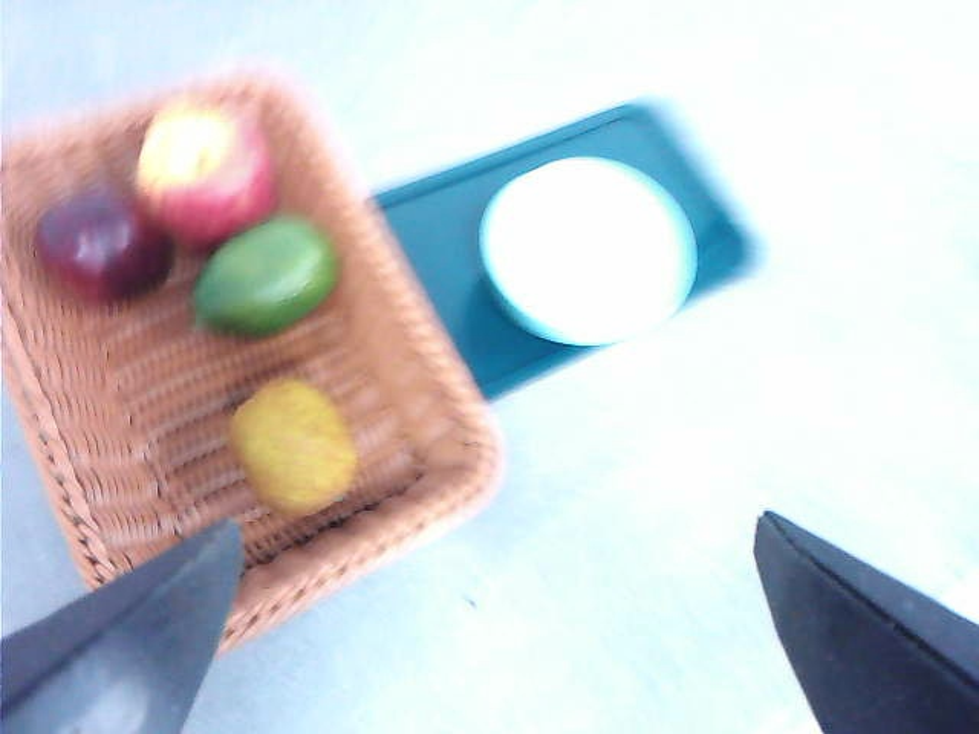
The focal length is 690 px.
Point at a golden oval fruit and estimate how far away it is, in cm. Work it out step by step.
Position in the image: (294, 444)
Edge pixels: (261, 389), (327, 506)
Span in pixels = sqrt((327 - 261)^2 + (506 - 389)^2) = 134 px
True span: about 6.9 cm
Distance from the camera = focal length * true span / span in pixels = 690 * 6.9 / 134 = 35.5 cm
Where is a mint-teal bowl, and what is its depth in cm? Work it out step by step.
Position in the image: (589, 250)
Edge pixels: (543, 165), (633, 333)
Span in pixels = sqrt((633 - 543)^2 + (333 - 165)^2) = 191 px
True span: about 12.4 cm
Distance from the camera = focal length * true span / span in pixels = 690 * 12.4 / 191 = 44.8 cm
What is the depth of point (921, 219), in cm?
56.7
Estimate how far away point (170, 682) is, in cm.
10.1
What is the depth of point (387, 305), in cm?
38.5
